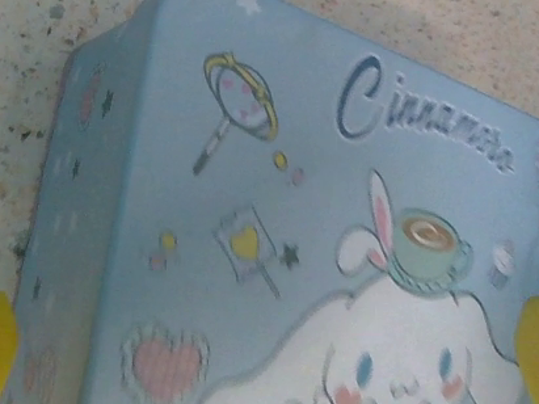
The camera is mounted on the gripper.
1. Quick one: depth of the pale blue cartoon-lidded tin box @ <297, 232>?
11.6 cm.
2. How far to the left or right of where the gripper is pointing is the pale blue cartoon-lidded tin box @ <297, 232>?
0.7 cm right.
